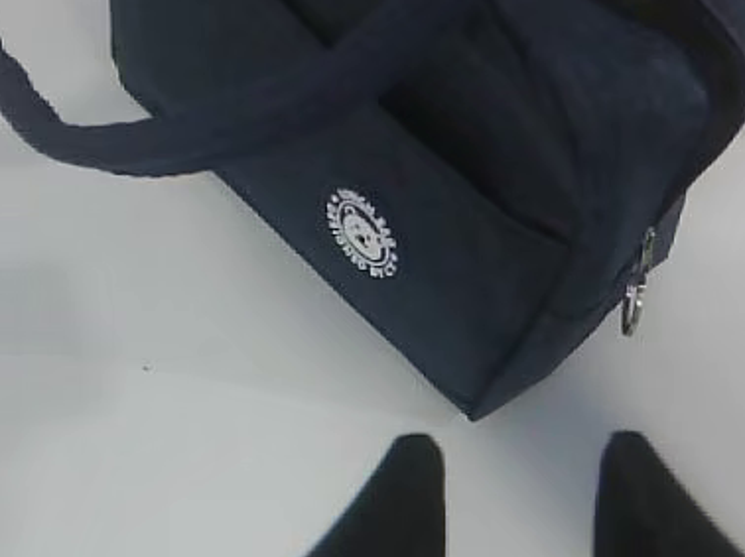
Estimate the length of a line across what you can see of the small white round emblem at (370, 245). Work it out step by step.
True span ~ 3.4 cm
Edges: (333, 195), (393, 275)
Span in pixels = sqrt((393 - 333)**2 + (275 - 195)**2) = 100 px
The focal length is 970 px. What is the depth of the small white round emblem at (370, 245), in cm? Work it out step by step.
Depth = focal length * true span / span in pixels = 970 * 3.4 / 100 = 33.0 cm
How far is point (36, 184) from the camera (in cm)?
39.3
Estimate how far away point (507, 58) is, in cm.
22.9
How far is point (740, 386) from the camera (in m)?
0.393
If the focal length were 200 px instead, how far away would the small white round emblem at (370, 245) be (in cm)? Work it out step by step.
Depth = focal length * true span / span in pixels = 200 * 3.4 / 100 = 6.8 cm
